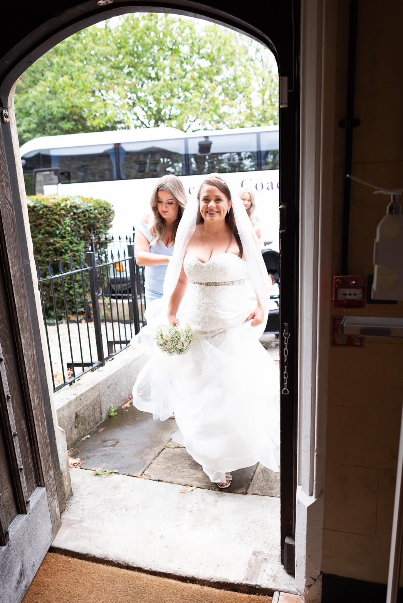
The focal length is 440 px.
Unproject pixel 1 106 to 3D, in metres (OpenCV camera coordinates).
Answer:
(-1.06, -1.03, 2.33)

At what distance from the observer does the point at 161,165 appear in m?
11.6

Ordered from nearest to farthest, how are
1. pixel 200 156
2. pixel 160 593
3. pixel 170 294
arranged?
pixel 160 593 → pixel 170 294 → pixel 200 156

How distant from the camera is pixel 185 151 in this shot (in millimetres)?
11263

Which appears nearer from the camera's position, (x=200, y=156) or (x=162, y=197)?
(x=162, y=197)

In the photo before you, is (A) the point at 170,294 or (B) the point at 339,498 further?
(A) the point at 170,294

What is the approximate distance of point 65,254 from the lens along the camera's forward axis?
7.90 metres

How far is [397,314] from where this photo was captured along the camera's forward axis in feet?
5.75

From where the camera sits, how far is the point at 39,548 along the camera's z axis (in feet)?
8.00

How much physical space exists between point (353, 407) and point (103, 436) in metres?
2.56

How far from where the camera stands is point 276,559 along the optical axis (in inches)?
93.2

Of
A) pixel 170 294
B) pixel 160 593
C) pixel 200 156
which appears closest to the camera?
pixel 160 593

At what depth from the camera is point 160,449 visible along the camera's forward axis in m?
3.58

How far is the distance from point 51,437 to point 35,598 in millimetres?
835

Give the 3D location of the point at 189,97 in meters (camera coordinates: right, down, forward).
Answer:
(-0.36, -6.23, 13.46)

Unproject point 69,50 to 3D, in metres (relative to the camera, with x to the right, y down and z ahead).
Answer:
(-3.94, -7.51, 13.21)

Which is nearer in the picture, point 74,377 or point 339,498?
point 339,498

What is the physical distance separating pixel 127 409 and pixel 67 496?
138cm

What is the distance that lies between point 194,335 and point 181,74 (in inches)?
484

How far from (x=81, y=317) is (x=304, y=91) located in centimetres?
691

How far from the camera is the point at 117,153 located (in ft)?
37.8

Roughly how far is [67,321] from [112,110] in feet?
38.3

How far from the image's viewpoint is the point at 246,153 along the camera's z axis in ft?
36.2
